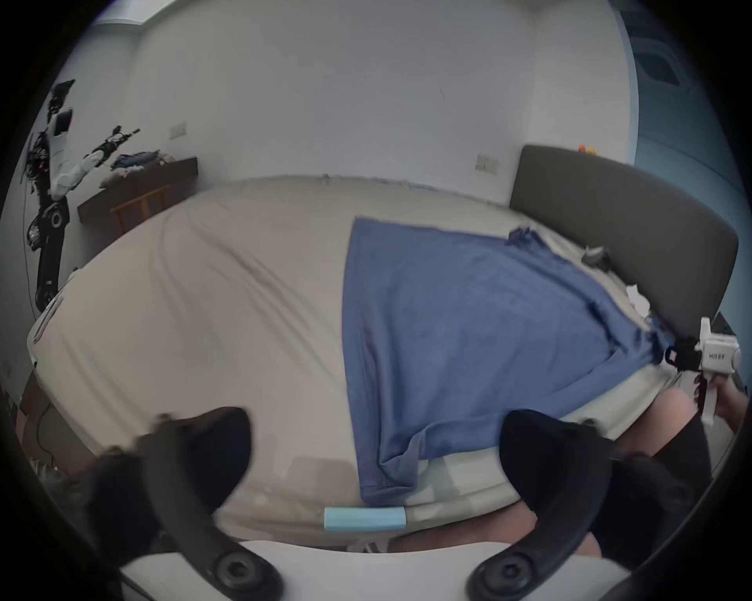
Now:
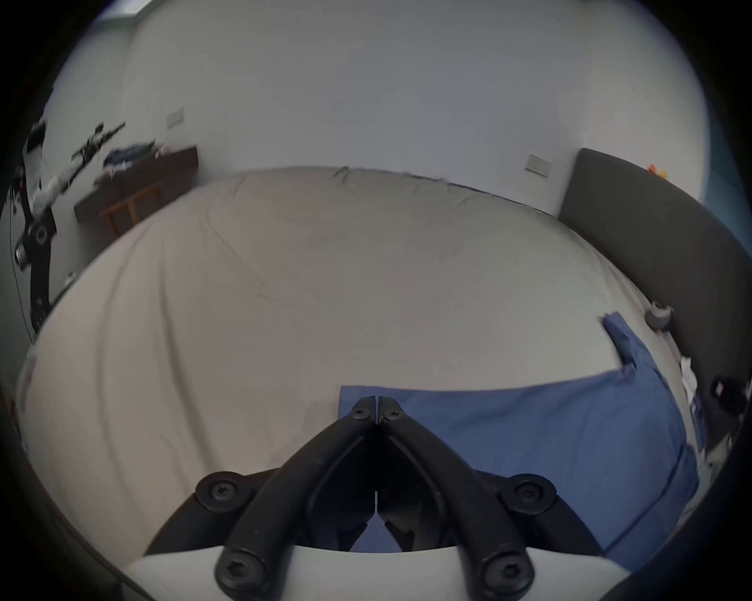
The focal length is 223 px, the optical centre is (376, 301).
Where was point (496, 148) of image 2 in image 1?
[448, 153]
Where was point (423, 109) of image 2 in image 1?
[388, 126]
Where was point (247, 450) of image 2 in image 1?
[294, 262]
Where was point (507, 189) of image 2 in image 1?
[460, 186]
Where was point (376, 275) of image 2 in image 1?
[356, 219]
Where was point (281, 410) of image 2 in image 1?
[311, 251]
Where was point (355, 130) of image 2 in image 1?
[334, 145]
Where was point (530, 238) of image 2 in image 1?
[469, 211]
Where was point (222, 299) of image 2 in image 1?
[265, 227]
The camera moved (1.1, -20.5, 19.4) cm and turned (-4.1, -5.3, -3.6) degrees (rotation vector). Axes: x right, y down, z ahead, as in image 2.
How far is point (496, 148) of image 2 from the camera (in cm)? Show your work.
Match in image 1: (448, 153)
Lens distortion: too large to triangulate
Depth by eye ≈ 86.0 cm
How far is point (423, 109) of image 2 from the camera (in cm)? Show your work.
Match in image 1: (388, 126)
Lens distortion: too large to triangulate
Depth by eye ≈ 77.8 cm
